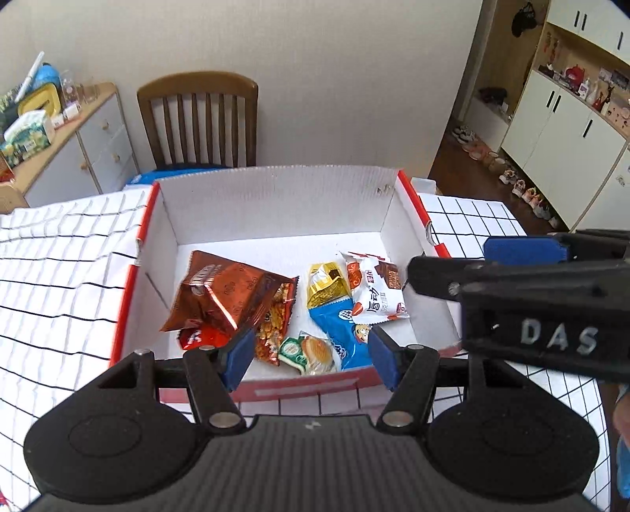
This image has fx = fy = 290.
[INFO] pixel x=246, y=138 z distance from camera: 90.1 cm
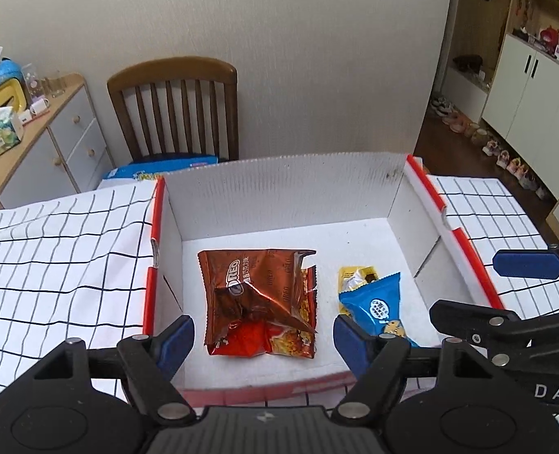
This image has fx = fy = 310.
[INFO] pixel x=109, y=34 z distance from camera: 71.8 cm
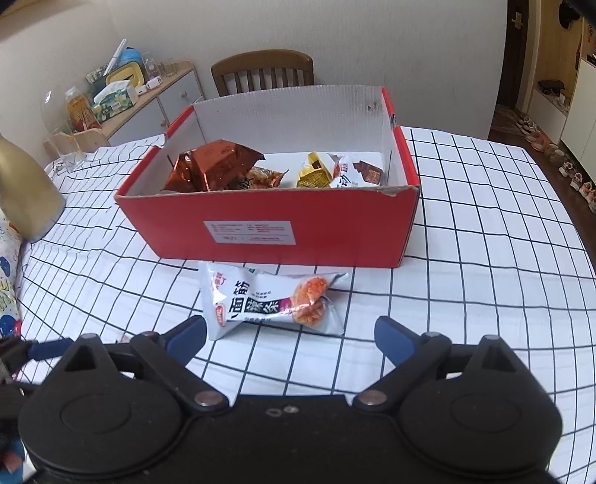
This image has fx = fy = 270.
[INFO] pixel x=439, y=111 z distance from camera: 92.9 cm
